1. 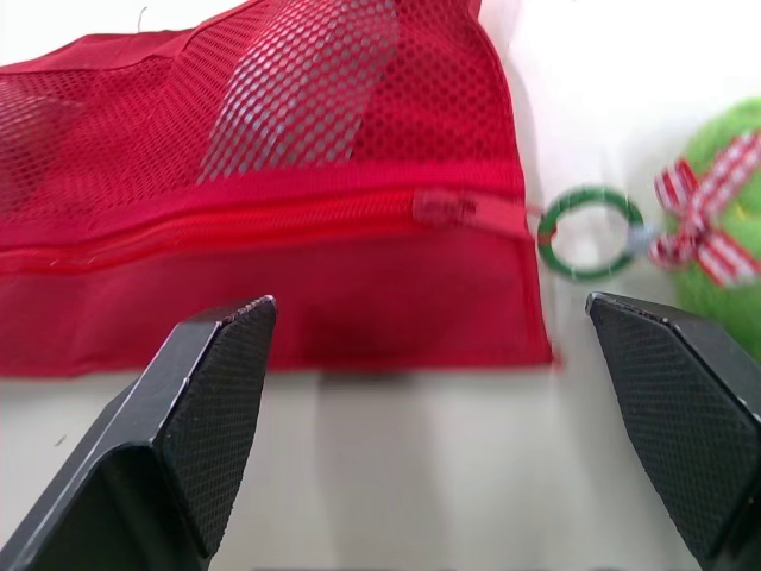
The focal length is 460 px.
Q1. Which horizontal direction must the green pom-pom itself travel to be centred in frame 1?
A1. left

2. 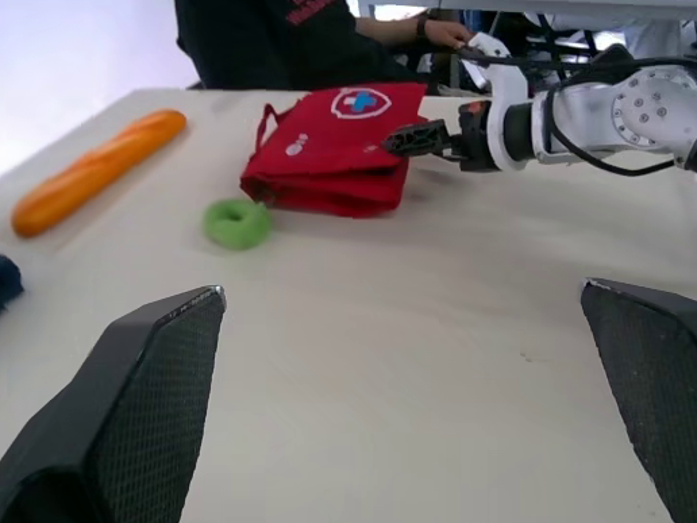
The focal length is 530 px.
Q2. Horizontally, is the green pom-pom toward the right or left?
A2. left

